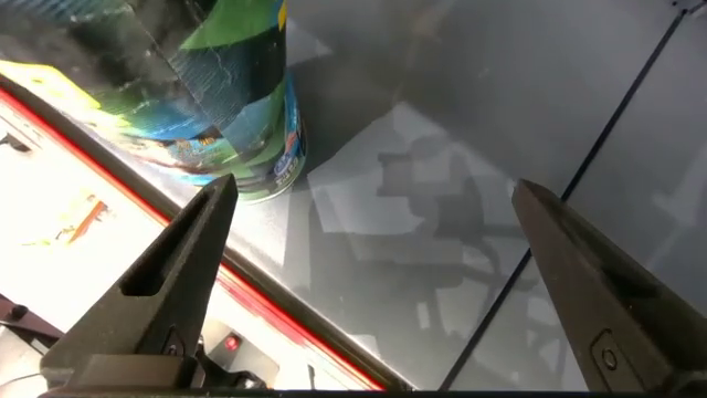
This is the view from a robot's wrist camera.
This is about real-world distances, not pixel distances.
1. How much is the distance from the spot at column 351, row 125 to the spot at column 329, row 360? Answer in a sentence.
The spot at column 351, row 125 and the spot at column 329, row 360 sit about 13.2 cm from each other.
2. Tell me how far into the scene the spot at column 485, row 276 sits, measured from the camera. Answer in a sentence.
The distance from the camera to the spot at column 485, row 276 is 20.1 cm.
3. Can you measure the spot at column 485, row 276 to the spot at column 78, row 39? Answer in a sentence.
The vector from the spot at column 485, row 276 to the spot at column 78, row 39 has a length of 19.8 cm.
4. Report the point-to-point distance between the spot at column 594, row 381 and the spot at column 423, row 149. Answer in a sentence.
As the crow flies, the spot at column 594, row 381 to the spot at column 423, row 149 is 15.2 cm.
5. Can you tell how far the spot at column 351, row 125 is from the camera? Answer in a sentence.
The distance from the camera to the spot at column 351, row 125 is 21.6 cm.
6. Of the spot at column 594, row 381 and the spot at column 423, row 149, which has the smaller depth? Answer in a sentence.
The spot at column 594, row 381 and the spot at column 423, row 149 differ in depth, and the closer of them is the spot at column 594, row 381.
